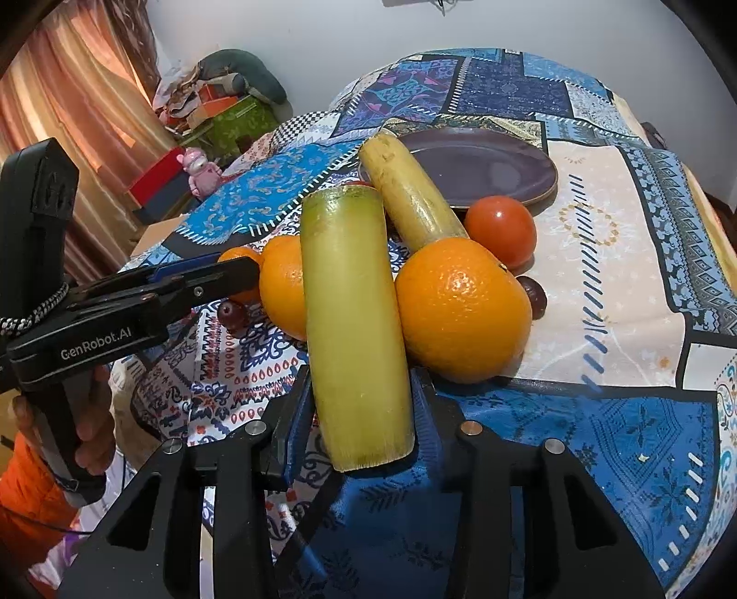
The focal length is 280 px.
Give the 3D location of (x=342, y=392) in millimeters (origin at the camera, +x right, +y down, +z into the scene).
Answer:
(-6, 30, 95)

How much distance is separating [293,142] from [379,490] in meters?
0.545

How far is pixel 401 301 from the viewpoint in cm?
11.0

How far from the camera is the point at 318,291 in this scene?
4.05 inches

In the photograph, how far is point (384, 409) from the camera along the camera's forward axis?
93mm

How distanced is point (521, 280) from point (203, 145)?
168.8 centimetres

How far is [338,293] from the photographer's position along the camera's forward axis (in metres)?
0.099

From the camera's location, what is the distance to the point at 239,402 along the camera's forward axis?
132 mm

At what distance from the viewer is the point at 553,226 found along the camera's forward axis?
0.171m

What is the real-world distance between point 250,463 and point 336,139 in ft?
1.573

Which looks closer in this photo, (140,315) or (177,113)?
(140,315)

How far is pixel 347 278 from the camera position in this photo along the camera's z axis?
0.100 metres

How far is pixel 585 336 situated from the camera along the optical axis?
111 millimetres

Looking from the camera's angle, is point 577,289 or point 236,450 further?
point 577,289

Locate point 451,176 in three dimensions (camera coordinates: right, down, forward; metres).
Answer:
(0.088, -0.124, 0.243)

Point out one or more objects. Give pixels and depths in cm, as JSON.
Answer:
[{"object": "purple plate", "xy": [488, 160], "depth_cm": 24.2}]

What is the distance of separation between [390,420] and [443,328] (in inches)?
1.49

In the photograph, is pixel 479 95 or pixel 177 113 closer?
pixel 479 95
